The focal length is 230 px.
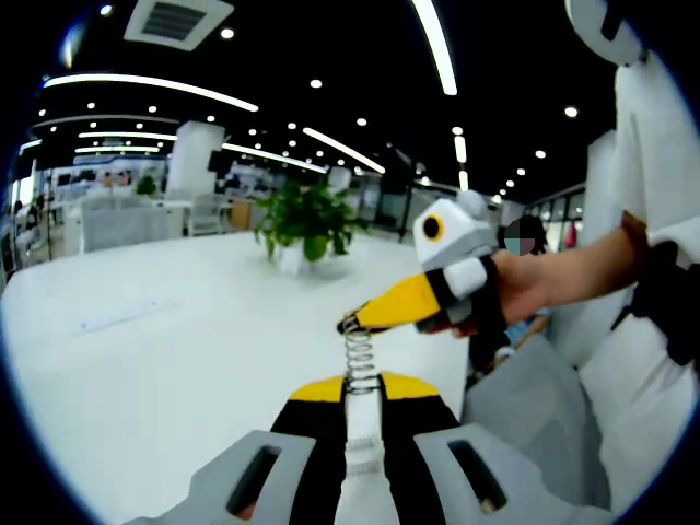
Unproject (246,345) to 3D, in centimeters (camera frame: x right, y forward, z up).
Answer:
(-19.3, 35.5, -13.4)

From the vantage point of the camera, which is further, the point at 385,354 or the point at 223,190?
the point at 223,190

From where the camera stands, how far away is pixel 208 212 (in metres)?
2.63

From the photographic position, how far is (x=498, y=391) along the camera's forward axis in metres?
0.26

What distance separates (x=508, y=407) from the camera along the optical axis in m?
0.22

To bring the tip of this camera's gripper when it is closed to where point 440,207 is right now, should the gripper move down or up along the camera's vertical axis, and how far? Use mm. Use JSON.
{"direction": "up", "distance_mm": 118}

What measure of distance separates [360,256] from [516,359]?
93.3 cm

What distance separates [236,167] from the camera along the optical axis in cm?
492.6

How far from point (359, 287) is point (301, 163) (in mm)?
5770

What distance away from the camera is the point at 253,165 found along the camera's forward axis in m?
5.16

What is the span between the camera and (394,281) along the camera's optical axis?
0.86m

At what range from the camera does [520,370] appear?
0.25 meters

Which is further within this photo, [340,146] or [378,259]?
[340,146]

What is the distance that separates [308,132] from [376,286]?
5.29 m

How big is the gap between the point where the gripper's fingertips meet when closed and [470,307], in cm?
11.5

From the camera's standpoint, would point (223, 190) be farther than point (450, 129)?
Yes

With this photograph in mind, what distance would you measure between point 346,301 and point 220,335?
341 mm

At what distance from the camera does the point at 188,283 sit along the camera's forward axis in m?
0.49

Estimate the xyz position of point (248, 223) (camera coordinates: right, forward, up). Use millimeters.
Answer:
(-2093, 4068, 846)

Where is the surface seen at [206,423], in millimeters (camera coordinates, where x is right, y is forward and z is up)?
(-180, 184, -185)

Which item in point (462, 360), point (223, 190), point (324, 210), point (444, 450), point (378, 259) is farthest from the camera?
point (223, 190)

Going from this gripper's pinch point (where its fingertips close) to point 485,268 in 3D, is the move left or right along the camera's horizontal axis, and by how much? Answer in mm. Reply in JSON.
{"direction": "right", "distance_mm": 97}

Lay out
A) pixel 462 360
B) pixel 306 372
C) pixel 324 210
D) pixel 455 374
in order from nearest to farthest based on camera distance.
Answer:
pixel 306 372 < pixel 455 374 < pixel 462 360 < pixel 324 210

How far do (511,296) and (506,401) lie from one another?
17.1cm

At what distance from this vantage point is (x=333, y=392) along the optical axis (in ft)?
0.29

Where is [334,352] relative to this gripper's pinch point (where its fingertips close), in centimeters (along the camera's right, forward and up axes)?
(-4.6, 27.8, -9.3)

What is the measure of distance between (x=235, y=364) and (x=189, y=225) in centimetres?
302.5
